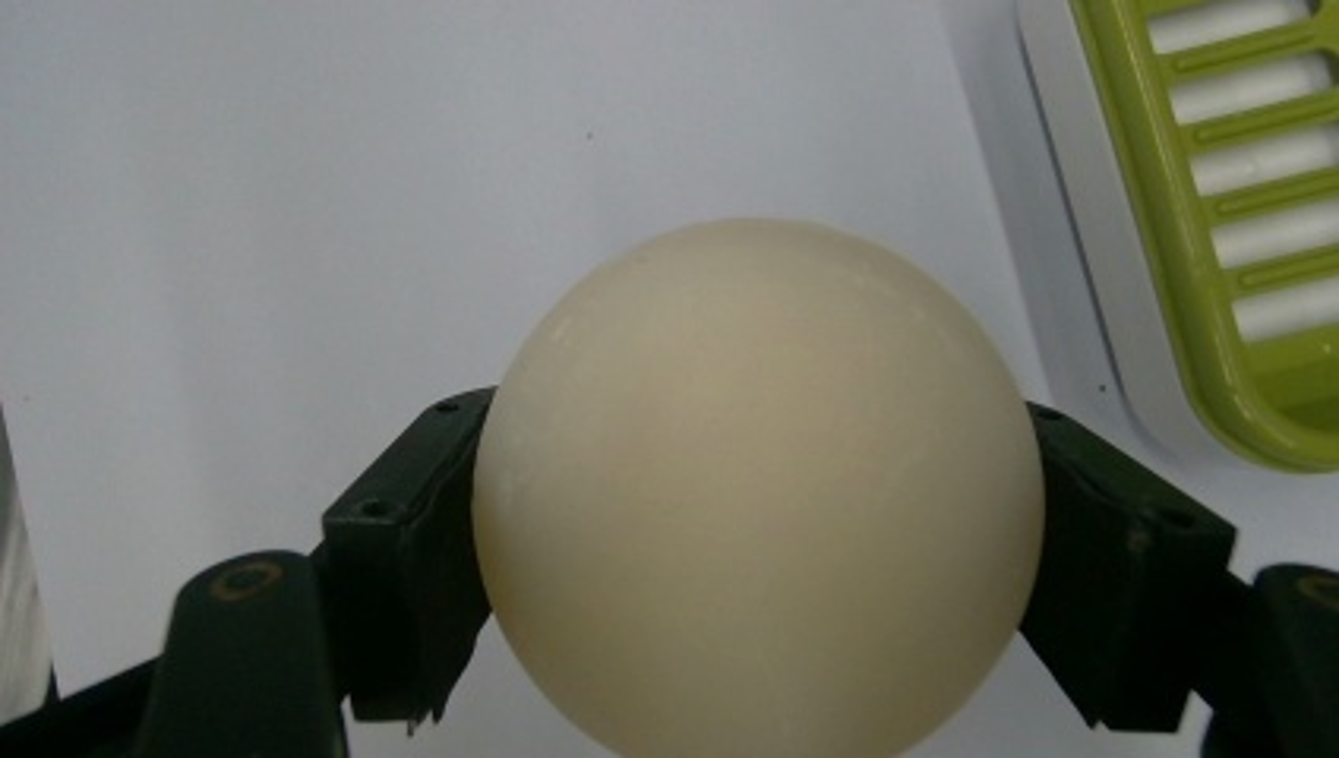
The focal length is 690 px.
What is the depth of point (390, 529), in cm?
6.1
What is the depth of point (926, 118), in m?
0.170
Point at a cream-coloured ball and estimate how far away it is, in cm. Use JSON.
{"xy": [759, 472], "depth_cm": 6.1}
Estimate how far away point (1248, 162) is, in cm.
15.8
